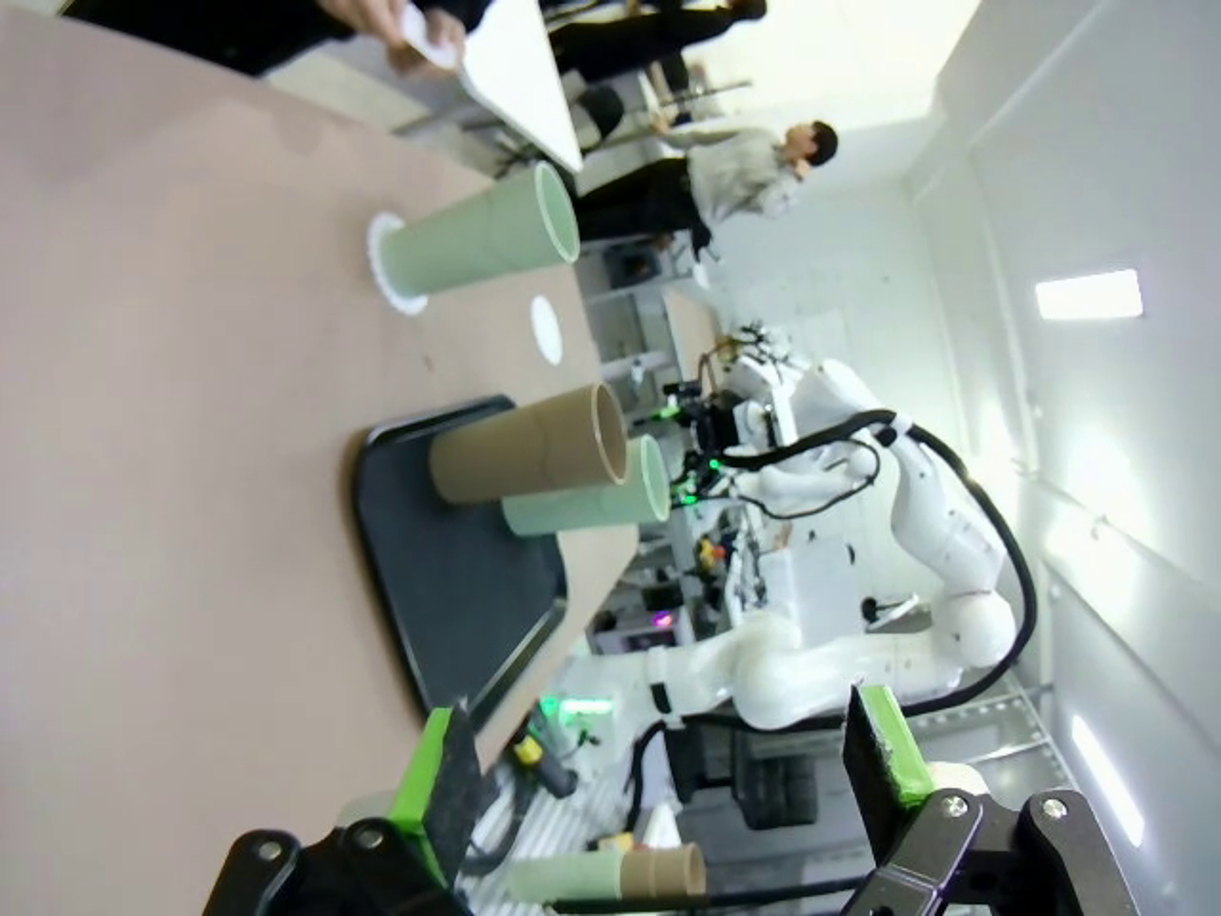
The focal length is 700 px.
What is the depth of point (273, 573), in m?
0.393
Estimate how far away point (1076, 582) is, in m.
3.251
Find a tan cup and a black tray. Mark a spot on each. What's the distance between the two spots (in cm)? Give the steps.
Tan cup: pixel (565, 439), depth ~ 54.4 cm
Black tray: pixel (472, 592), depth ~ 62.0 cm
Offset across the image ~ 16.2 cm
Depth offset = 62.0 - 54.4 = 7.6 cm
Distance = sqrt(offset across the image**2 + depth offset**2) = sqrt(16.2**2 + 7.6**2) = 17.9 cm
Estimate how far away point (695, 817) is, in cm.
370.3
